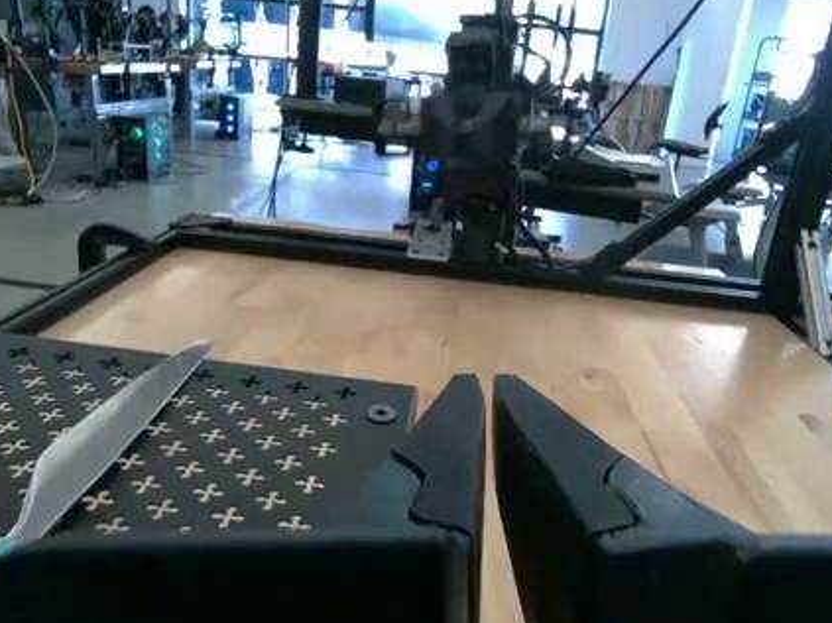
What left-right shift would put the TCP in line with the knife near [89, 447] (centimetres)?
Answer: 9.6cm to the left
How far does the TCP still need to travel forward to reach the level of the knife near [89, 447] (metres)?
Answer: 0.041m
